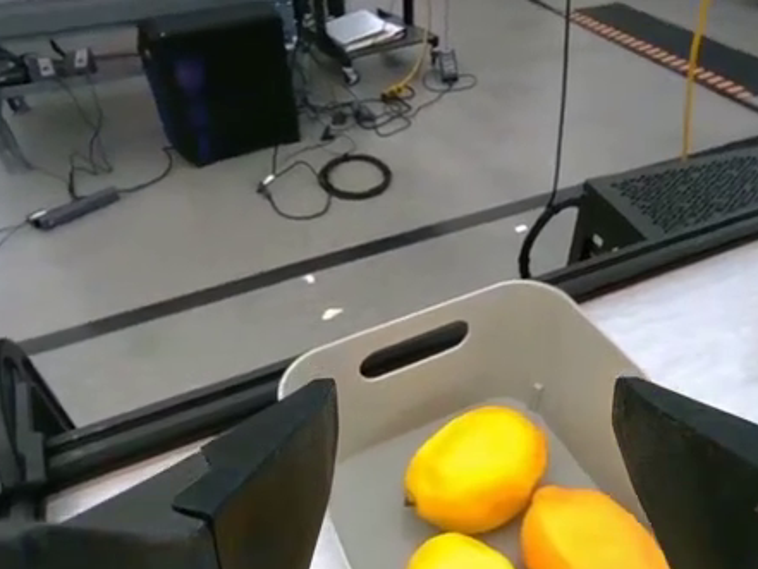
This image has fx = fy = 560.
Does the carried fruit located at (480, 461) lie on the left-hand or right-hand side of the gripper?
Looks like right.
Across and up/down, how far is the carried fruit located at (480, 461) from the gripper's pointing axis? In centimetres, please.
You'd move 1.5 centimetres to the right and 8.8 centimetres down.
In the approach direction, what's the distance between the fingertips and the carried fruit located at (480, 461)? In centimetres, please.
Close to 11.0 centimetres.
